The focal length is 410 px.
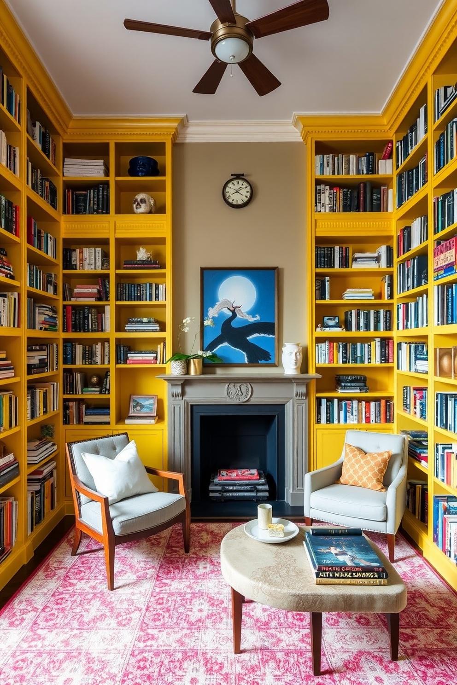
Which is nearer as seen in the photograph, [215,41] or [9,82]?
[215,41]

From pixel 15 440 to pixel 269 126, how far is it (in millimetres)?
3288

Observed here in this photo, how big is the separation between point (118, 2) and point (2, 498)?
3082 millimetres

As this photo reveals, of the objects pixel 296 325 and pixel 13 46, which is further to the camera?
pixel 296 325

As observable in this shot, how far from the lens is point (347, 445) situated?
10.5 feet

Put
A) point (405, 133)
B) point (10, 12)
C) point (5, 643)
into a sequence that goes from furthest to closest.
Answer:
point (405, 133)
point (10, 12)
point (5, 643)

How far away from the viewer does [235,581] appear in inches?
75.0

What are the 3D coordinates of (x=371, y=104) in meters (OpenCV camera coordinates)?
(1.18, -1.98, 3.44)

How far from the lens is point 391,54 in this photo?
283 centimetres

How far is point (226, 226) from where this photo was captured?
3.82 meters

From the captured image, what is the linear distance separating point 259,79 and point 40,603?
128 inches

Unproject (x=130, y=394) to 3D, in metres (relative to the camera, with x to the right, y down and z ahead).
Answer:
(-0.92, 0.49, 3.89)

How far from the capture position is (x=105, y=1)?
2.34m

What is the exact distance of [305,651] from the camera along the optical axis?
77.4 inches

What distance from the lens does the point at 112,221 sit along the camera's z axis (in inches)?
144

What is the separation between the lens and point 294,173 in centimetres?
380

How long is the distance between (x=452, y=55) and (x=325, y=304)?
199cm

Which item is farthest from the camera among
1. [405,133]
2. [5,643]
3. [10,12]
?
[405,133]

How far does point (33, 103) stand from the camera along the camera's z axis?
3.16 meters

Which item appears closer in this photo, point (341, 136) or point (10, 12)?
point (10, 12)

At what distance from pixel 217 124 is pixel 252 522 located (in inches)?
129

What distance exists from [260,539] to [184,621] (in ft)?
1.95

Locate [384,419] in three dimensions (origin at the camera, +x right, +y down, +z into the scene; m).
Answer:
(1.39, 0.68, 3.68)
